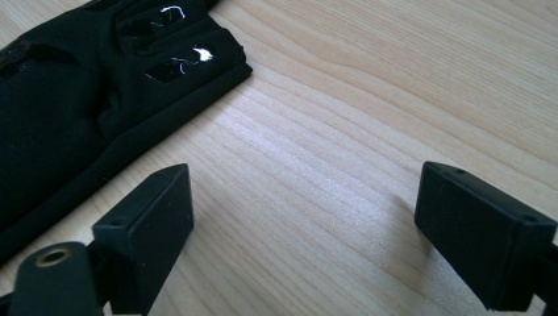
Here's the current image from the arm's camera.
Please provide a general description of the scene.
The photo shows a light surface with a wood grain pattern, viewed from a camera mounted near a gripper. Two dark gripper jaws extend into view from the lower left and the right. A black fabric item with shiny patches lies in the upper left.
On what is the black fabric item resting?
The black fabric item is resting on the light wood-grained surface.
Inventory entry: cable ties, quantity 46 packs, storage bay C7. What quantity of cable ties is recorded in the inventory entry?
46 packs
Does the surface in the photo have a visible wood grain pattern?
Yes, the surface shows a visible wood grain pattern.
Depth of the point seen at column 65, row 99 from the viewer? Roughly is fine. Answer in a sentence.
The depth is 5 inches.
